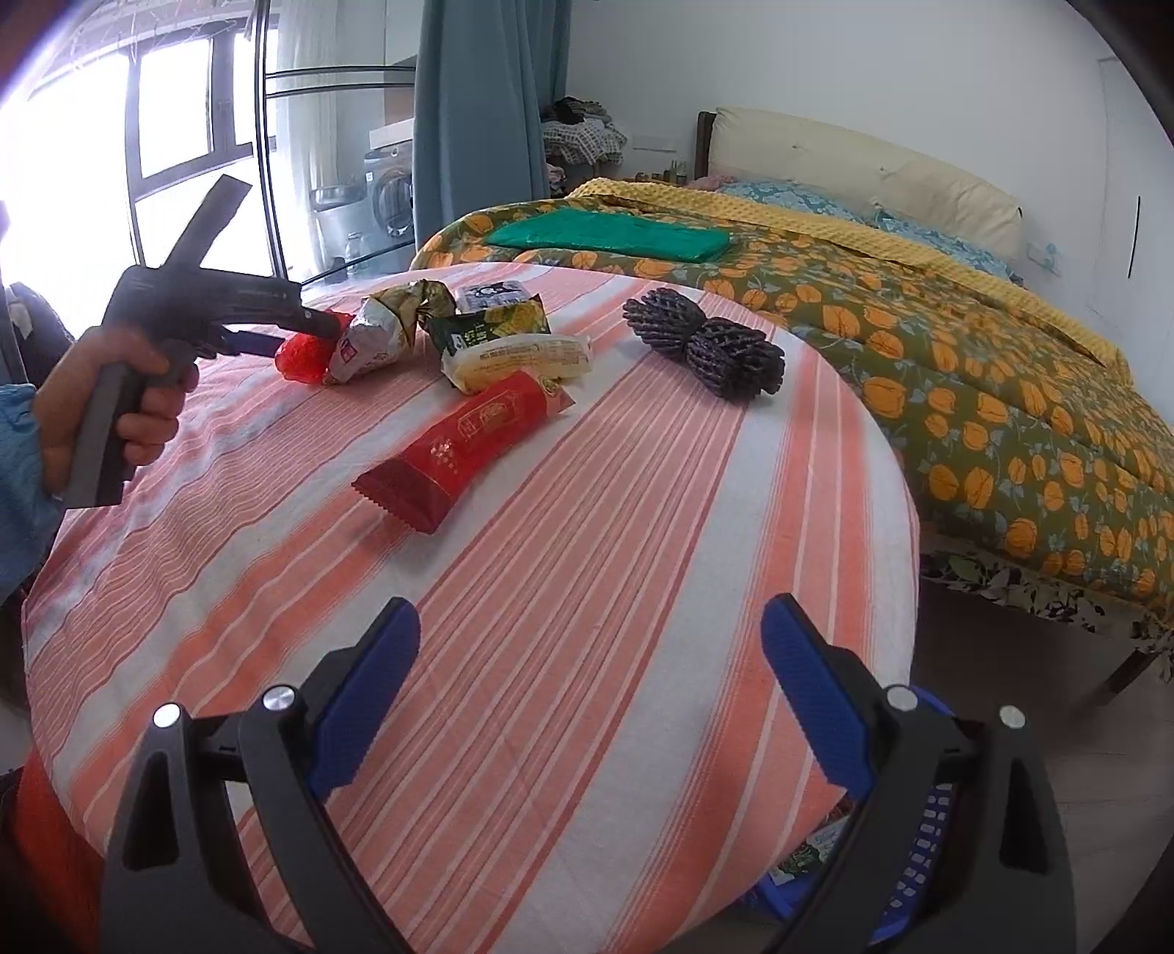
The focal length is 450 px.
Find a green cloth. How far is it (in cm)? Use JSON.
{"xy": [556, 233], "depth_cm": 61.0}
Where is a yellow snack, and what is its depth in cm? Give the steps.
Position in the image: (552, 356)
Endpoints: (444, 372), (590, 348)
Span in the image = √((590 - 444)² + (372 - 348)²) = 148 px
True span ≈ 9.3 cm
Depth = focal length × true span / span in the image = 450 × 9.3 / 148 = 28.3 cm
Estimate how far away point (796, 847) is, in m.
0.092
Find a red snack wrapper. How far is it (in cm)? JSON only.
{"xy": [425, 478], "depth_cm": 17.1}
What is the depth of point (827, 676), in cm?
7.5
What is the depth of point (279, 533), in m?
0.180
